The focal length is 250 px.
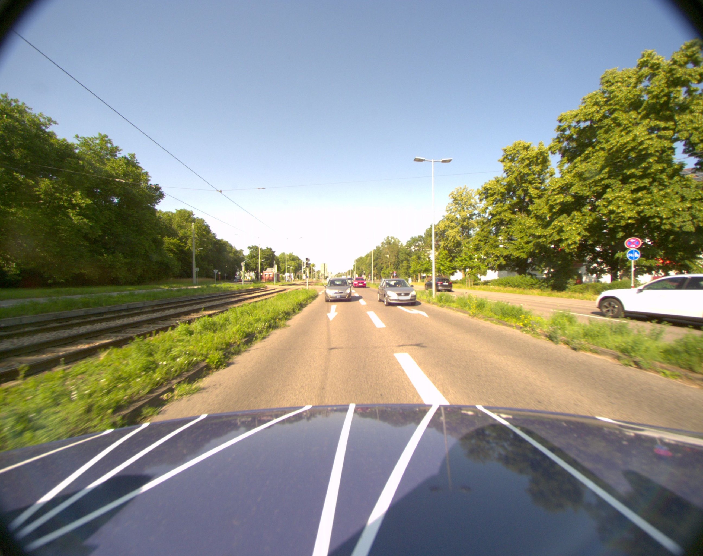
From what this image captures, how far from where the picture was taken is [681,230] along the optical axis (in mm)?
17716

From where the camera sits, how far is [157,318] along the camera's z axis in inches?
383

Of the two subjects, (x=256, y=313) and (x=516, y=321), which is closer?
(x=516, y=321)

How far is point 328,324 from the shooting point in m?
8.97

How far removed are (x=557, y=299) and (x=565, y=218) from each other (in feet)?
25.2

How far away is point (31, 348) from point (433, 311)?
12.3 metres

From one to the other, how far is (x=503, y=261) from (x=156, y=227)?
5014cm

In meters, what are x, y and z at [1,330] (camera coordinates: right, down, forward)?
(-10.48, 1.48, 7.37)

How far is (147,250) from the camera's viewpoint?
38.0 m

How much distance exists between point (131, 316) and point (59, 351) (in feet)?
13.8

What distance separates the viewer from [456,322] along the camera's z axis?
28.6ft

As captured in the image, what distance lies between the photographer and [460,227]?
40934 mm

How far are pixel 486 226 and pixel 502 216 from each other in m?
3.51

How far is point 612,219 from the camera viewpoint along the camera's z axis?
16.0m

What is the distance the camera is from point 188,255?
69.6 m

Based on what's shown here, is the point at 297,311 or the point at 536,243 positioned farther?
the point at 536,243

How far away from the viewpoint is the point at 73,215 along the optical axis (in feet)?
87.2

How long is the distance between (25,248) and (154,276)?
19577 mm

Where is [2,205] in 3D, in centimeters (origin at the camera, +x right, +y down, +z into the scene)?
(-3420, -728, 2409)

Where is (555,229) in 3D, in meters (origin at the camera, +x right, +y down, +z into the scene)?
(15.78, -3.98, 19.18)

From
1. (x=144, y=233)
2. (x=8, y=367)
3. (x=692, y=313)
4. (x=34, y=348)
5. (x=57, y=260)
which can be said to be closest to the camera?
(x=8, y=367)

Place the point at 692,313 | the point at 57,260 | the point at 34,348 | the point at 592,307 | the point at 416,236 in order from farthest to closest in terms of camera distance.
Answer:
the point at 416,236 → the point at 57,260 → the point at 592,307 → the point at 692,313 → the point at 34,348

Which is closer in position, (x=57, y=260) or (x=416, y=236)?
(x=57, y=260)
